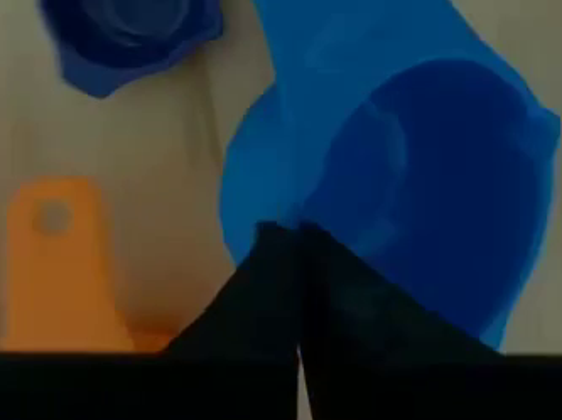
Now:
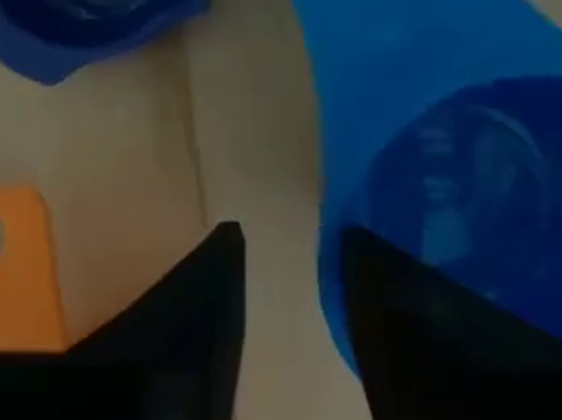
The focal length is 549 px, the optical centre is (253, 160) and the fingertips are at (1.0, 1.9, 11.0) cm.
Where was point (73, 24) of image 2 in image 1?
[120, 51]
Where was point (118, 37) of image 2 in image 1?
[155, 60]
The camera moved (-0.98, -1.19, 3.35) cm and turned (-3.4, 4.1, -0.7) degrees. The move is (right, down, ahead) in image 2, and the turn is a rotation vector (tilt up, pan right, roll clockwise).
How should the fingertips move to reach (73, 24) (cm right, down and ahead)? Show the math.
Match in image 1: (120, 51)
Lens distortion: small, but the shift is too small to rely on once the turn is undone
Depth by eye ≈ 13.4 cm
Right of the camera = (x − centre x) × depth / focal length = (73 − 253) × 13.4 / 549 = -4.4 cm
Down from the camera = (y − centre y) × depth / focal length = (24 − 160) × 13.4 / 549 = -3.3 cm
From the fingertips = (right, down, depth) − fingertips = (-4.4, -3.3, 13.4) − (1.0, 1.9, 11.0) = (-5.4, -5.2, 2.4) cm
Would the fingertips close on that exact spot? no
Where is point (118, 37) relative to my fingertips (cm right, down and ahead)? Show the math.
Match in image 1: (155, 60)
Lens distortion: small
Corrected for the turn = (155, 60) rotated by (3.4, -4.1, 0.7) degrees = (114, 23)
Shift in y = 23 − 37 = -14 px
Pixels from centre = 23 − 160 = -137 px
Depth = (focal length × move down − pixels from centre × move ahead) / shift = (549 × (-1.19) − (-137) × 3.35) / (-14) = (-653.31 − (-458.95)) / (-14) = -194.36 / (-14) = 13.9 cm
Right of the camera = (x − centre x) × depth / focal length = (118 − 253) × 13.9 / 549 = -3.4 cm
Down from the camera = (y − centre y) × depth / focal length = (37 − 160) × 13.9 / 549 = -3.1 cm
From the fingertips = (right, down, depth) − fingertips = (-3.4, -3.1, 13.9) − (1.0, 1.9, 11.0) = (-4.4, -5.0, 2.9) cm
Would the fingertips close on that exact spot? no
